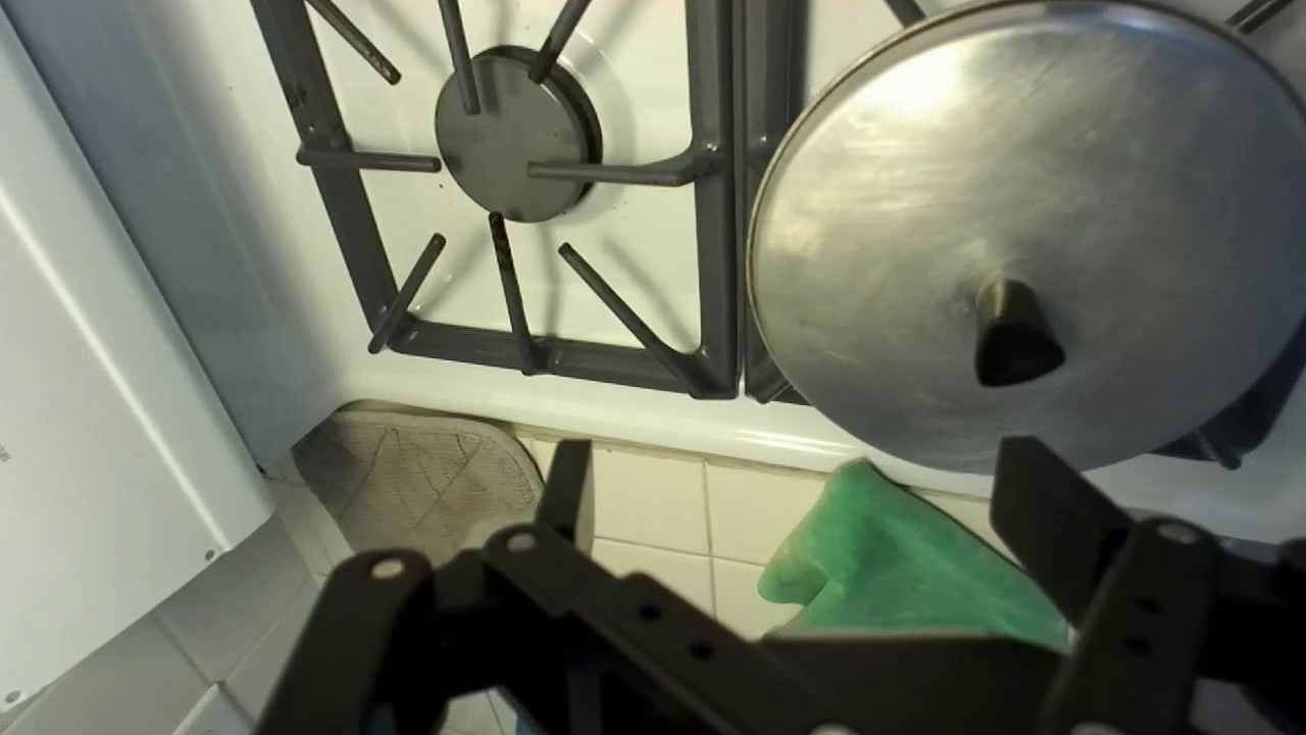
[request] How wide is the dark knob from the gripper's point of view? Tell me briefly.
[reply] The dark knob has a width of 20 millimeters.
[request] Quick one: depth of the dark knob? Use a full sentence.
[reply] The range from the camera to the dark knob is 201 millimeters.
[request] What's the physical length of the dark knob? Use a full sentence.
[reply] Based on the photo, the length of the dark knob is estimated at 29 millimeters.
[request] What's the depth to the green cloth? Use a full sentence.
[reply] Seen from the camera, the green cloth lies at a depth of 410 millimeters.
[request] How much distance lies between the green cloth near (908,561) and the dark knob near (1014,338), point to point? Use a full sentence.
[reply] Measured point to point, the green cloth and the dark knob are 242 millimeters apart.
